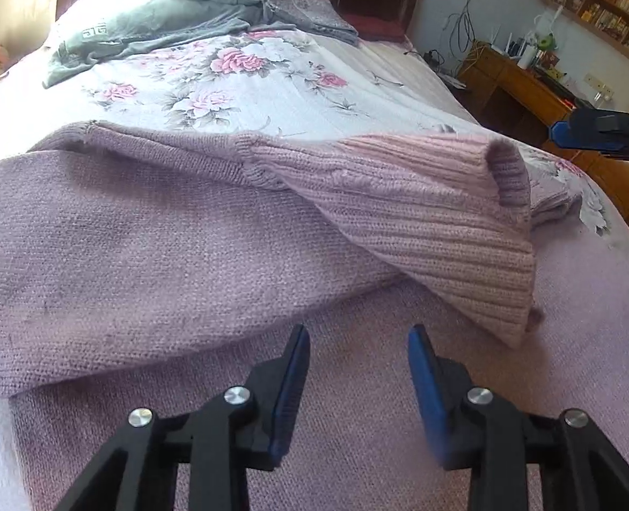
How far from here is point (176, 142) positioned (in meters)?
0.163

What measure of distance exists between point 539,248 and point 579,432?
7.86 inches

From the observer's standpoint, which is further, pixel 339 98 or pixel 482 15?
pixel 482 15

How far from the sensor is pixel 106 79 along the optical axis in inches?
22.76

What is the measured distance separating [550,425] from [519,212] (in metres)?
0.105

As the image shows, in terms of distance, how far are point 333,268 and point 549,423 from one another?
10.9 cm

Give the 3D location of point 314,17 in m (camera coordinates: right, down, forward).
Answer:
(-0.035, -0.931, 1.049)

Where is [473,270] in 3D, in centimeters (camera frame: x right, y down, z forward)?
(6.9, 0.7, 13.1)

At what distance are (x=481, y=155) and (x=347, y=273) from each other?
0.081 m

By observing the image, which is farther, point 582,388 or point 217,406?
point 582,388

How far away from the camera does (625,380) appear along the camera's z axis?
0.131 meters

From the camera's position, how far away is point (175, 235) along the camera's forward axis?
14.9cm

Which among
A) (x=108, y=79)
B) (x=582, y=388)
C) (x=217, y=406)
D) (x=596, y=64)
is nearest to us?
(x=217, y=406)

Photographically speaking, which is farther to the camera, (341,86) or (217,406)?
(341,86)

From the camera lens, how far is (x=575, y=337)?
6.06 inches

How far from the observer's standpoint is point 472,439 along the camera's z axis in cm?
6.2

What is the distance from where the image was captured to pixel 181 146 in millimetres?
163

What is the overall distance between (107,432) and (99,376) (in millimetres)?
24

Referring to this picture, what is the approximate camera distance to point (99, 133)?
0.153m

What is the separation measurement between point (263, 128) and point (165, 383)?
0.502m

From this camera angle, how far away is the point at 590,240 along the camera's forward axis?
222 millimetres

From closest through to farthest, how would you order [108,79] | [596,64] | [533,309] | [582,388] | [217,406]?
[217,406] → [582,388] → [533,309] → [108,79] → [596,64]

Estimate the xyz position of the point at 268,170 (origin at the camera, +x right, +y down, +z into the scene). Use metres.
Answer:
(-0.024, -0.043, 0.166)
